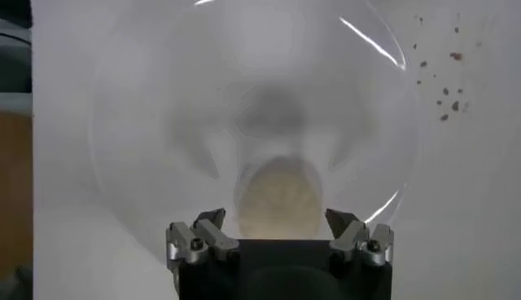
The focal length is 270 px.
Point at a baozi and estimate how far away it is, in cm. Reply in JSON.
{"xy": [278, 197], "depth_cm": 27.4}
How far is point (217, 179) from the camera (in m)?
0.269
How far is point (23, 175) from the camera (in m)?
0.993
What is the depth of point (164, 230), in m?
0.264
